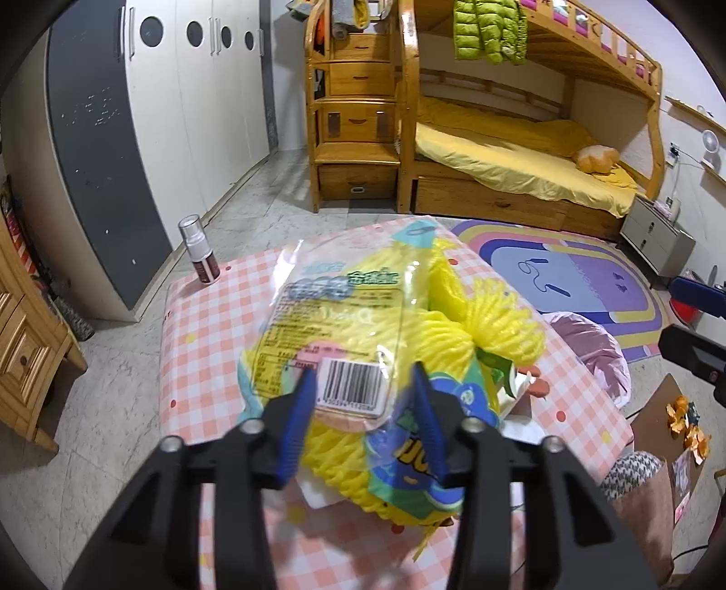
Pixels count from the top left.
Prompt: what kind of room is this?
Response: A bedroom with a bunk bed.

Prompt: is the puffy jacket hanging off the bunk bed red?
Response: No, it's green.

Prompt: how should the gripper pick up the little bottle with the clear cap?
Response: Grip its sides gently, keeping it upright.

Prompt: Is it the case that the pink checked table at pixel (209, 345) lies farther from the camera than point (314, 298)?
Response: yep

Prompt: Which of point (533, 132) and the small spray bottle at pixel (200, 254) is at the front, depth-wise? Answer in a sentence.
Response: The small spray bottle at pixel (200, 254) is nearer the lens.

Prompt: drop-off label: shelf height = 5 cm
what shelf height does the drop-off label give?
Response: The label gives a shelf height of 5 cm.

